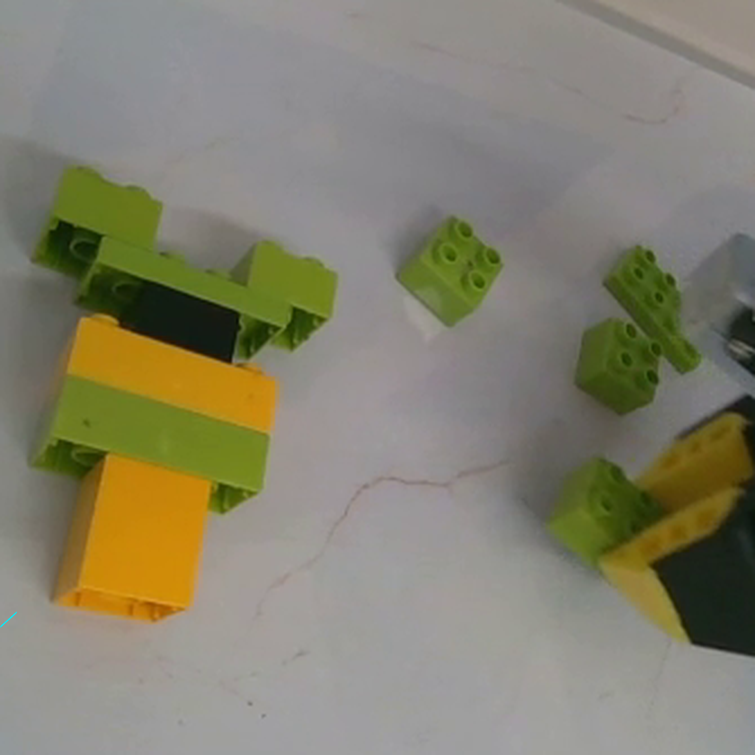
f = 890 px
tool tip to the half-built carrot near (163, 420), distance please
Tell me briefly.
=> Close to 17.6 centimeters.
